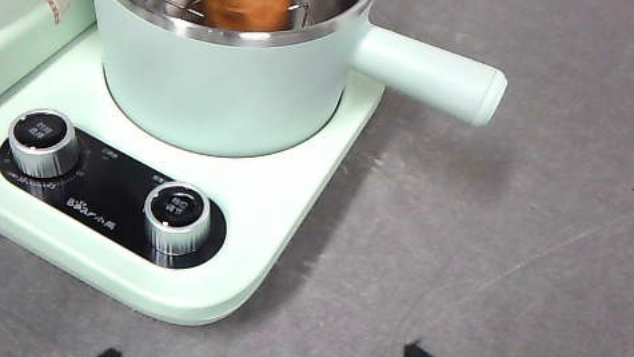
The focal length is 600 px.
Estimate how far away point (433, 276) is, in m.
0.382
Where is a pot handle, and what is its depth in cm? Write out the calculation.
Location: (457, 84)
Opposite edges: (361, 41), (499, 103)
Apparent span = √((499 − 361)² + (103 − 41)²) = 151 px
True span ≈ 7.9 cm
Depth = focal length × true span / apparent span = 600 × 7.9 / 151 = 31.4 cm
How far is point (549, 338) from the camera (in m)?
0.365
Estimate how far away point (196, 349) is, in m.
0.335
